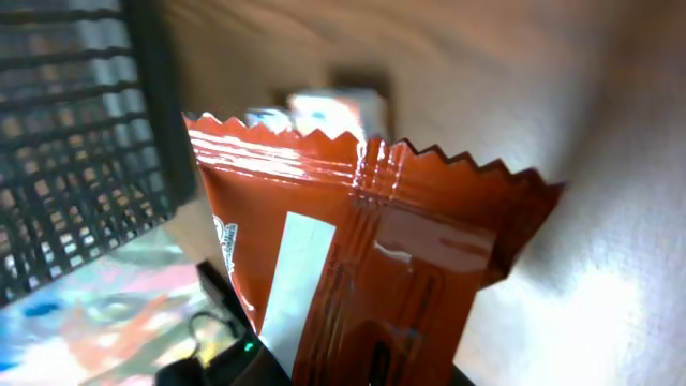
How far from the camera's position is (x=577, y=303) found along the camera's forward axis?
0.16 m

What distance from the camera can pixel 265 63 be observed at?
267 mm

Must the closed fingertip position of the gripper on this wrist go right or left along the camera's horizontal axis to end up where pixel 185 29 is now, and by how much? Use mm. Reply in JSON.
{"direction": "left", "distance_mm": 151}

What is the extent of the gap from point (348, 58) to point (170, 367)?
1.445 ft

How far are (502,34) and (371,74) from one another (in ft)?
0.24

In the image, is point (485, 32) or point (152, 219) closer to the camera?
point (485, 32)

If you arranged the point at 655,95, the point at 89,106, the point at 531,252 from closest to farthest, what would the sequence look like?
1. the point at 655,95
2. the point at 531,252
3. the point at 89,106

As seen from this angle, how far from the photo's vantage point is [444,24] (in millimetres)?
156

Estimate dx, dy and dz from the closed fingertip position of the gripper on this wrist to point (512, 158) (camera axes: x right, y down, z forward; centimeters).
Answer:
(7.8, -5.0, 6.1)

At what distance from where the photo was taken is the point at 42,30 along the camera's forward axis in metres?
0.31

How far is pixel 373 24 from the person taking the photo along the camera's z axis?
183 millimetres

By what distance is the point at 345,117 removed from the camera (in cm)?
18.9

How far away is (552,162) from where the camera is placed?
0.14 meters

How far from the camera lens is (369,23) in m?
0.18

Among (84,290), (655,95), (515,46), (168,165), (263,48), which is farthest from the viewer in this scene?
(84,290)

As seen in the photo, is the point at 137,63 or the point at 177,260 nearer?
the point at 137,63

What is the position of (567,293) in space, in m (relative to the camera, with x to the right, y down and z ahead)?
(0.106, 0.047, 0.161)

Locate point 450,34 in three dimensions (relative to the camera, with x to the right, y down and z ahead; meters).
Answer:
(0.050, -0.071, 0.156)

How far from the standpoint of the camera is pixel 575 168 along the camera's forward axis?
13.9cm

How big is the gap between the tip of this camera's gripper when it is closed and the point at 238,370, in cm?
44.6

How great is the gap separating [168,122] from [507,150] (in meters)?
0.41

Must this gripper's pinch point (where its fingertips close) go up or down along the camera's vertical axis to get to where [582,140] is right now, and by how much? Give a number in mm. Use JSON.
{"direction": "up", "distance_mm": 55}

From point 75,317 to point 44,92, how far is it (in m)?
0.78

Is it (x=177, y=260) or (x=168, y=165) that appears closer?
(x=168, y=165)

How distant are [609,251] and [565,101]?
2.54 inches

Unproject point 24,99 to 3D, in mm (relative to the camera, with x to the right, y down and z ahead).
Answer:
(-293, -86, 319)
